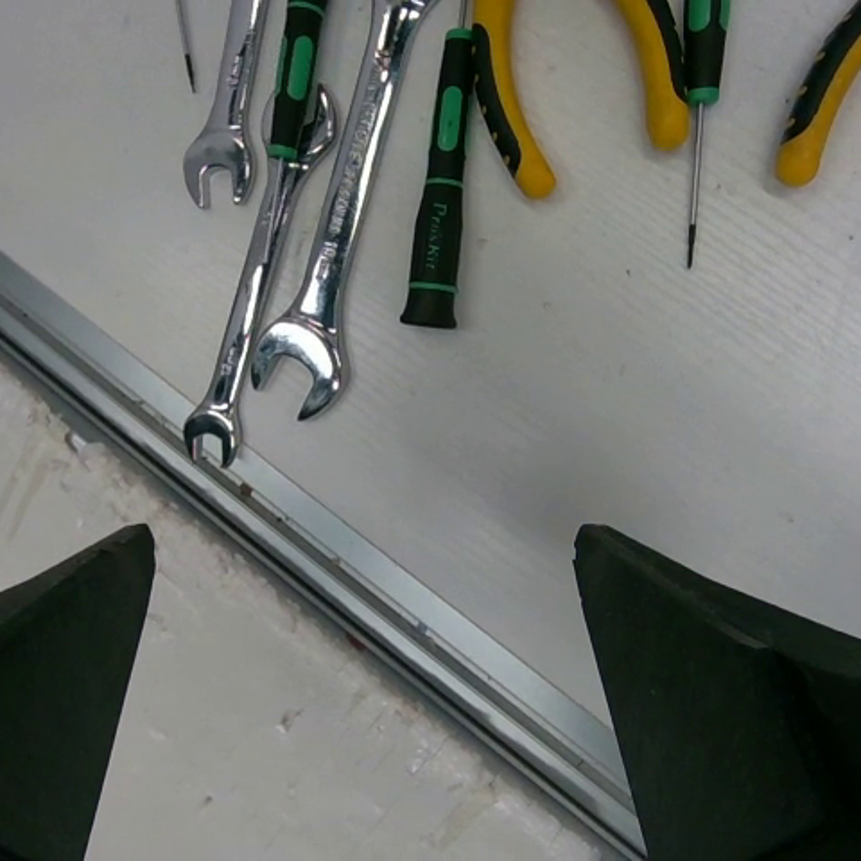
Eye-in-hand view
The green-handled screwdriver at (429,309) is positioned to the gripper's right.
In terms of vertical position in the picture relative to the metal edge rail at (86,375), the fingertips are further down.
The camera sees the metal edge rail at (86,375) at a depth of 308 mm.
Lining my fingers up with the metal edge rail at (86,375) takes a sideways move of 120 mm left.
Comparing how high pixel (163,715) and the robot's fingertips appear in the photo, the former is lower.
